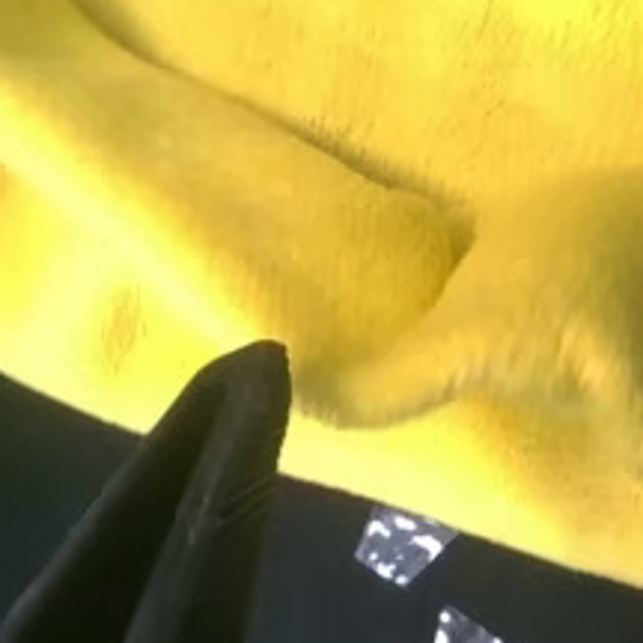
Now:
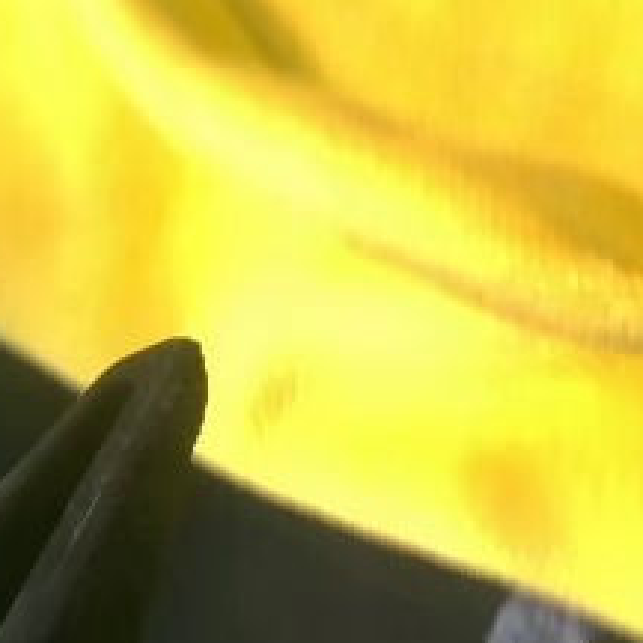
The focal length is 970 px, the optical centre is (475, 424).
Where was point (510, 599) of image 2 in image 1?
[372, 510]
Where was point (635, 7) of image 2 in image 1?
out of view
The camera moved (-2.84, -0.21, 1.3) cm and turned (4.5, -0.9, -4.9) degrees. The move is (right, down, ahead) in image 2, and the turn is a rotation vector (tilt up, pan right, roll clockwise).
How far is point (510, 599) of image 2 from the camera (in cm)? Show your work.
Match in image 1: (372, 510)
Lens distortion: small
Without the rotation = (372, 510) rotated by (-4.5, 0.9, 4.9) degrees = (376, 579)
Parallax in x = 376 - 510 = -134 px
Pixels from centre = 376 - 475 = -99 px
Depth = (focal length · move right - pixels from centre · move ahead) / parallax = (970 · (-2.84) - (-99) · 1.3) / (-134) = (-2754.8 - (-128.7)) / (-134) = -2626.1 / (-134) = 19.6 cm
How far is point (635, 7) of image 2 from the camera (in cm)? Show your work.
Match in image 1: out of view, so can't triangulate
Depth by eye ≈ 17.1 cm
